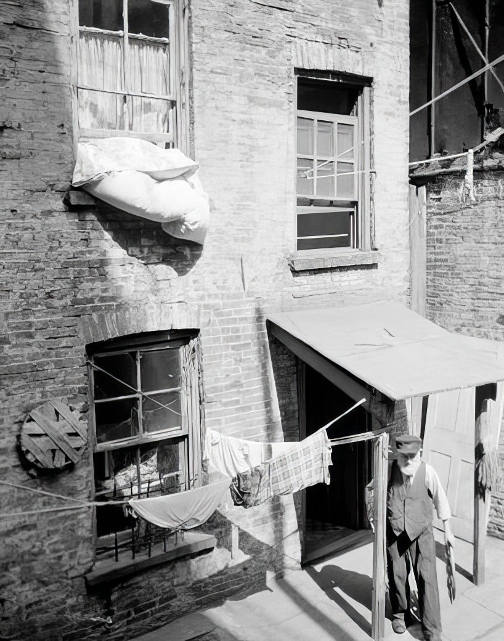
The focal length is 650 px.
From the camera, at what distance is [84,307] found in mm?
5730

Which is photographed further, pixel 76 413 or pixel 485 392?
pixel 485 392

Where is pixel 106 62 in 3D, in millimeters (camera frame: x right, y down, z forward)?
(-1344, -2379, 6004)

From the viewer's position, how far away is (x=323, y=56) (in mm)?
7145

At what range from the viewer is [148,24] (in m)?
6.24

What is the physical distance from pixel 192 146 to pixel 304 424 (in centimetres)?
329

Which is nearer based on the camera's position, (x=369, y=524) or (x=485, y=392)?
(x=485, y=392)

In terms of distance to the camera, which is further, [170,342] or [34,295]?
[170,342]

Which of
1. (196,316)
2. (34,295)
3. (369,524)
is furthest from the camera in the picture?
(369,524)

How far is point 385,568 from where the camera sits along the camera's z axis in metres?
6.01

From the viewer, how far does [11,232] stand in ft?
17.5

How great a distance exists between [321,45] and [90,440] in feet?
15.9

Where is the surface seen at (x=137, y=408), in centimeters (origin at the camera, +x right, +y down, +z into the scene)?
(-111, 85, 629)

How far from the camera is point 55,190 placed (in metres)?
5.53

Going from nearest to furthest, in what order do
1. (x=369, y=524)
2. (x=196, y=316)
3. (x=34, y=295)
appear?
(x=34, y=295) → (x=196, y=316) → (x=369, y=524)

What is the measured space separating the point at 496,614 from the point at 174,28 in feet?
21.8

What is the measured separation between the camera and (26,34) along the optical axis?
17.5ft

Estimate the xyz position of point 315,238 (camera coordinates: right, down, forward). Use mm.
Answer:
(776, -1001, 7922)

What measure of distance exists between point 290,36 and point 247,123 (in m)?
1.13

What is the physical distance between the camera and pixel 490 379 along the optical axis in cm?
608

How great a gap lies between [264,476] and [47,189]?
3053 mm

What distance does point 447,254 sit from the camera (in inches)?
350

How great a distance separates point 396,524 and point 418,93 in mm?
6511
